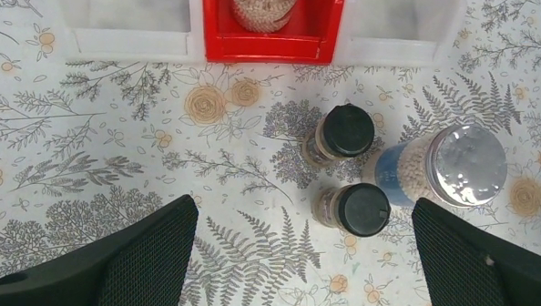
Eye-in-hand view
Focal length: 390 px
Prompt: What's the camera's distance to point (12,99) in cm?
Response: Approx. 37.9 centimetres

Prompt: Of point (326,35) and point (525,288), is the latter farther from the camera?
Response: No

Prompt: Checking: how far is point (287,203) from my camera right now in cm?
Response: Approx. 39.1 centimetres

Prompt: is the camera less than 40 centimetres away from point (368,198)
Response: Yes

